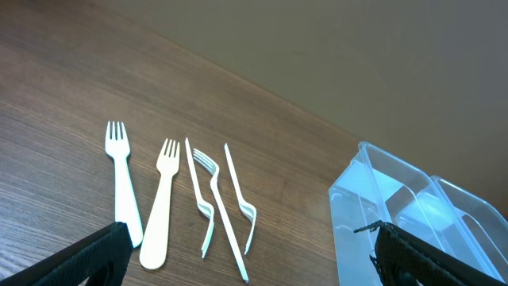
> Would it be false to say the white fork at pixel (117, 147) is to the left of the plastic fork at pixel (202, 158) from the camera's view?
No.
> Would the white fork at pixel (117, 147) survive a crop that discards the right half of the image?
Yes.
